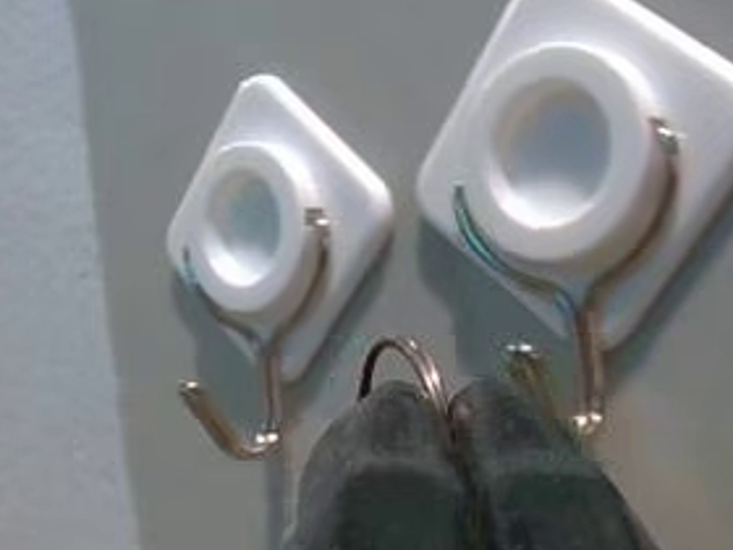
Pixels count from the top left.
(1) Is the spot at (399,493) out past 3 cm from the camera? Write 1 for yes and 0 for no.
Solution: 1
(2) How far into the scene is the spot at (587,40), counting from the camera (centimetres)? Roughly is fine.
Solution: approximately 13 cm
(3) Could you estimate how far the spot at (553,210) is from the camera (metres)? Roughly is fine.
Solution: approximately 0.14 m
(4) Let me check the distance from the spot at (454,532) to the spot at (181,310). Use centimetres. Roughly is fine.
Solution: approximately 13 cm
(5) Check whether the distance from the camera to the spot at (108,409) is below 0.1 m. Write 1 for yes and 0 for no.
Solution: 0
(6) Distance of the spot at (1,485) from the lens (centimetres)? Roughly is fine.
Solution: approximately 25 cm
